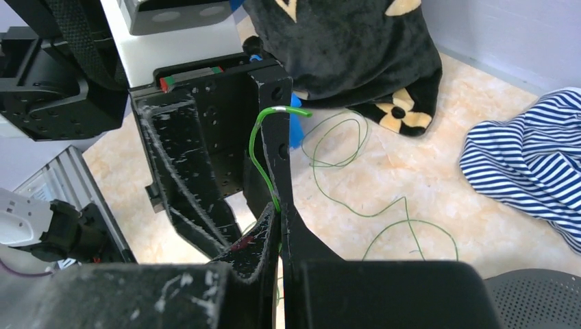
If the gripper moves left in the camera's view, relative to the perforated dark round spool at [535, 295] is it heading toward it or away from it?
=> Away from it.
Is the part of the striped cloth at [521, 154] lost if only the left half of the frame is kept?
=> Yes.
Nudging the perforated dark round spool at [535, 295] sideways with fingers on its left side in the camera's view: away from the gripper or toward the gripper?
=> Away from the gripper.
